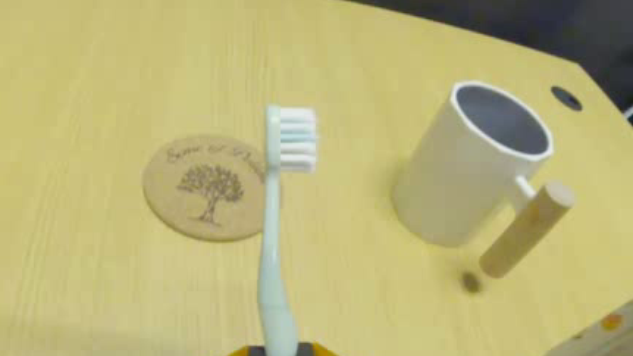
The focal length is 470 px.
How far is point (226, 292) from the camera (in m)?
0.288
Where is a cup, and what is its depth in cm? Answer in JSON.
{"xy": [486, 144], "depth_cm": 27.8}
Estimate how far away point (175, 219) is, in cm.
31.8
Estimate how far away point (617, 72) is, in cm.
77.3
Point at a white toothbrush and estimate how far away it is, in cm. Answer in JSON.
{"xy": [276, 314], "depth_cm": 14.0}
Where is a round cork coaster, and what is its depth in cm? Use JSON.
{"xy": [204, 174], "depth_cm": 35.7}
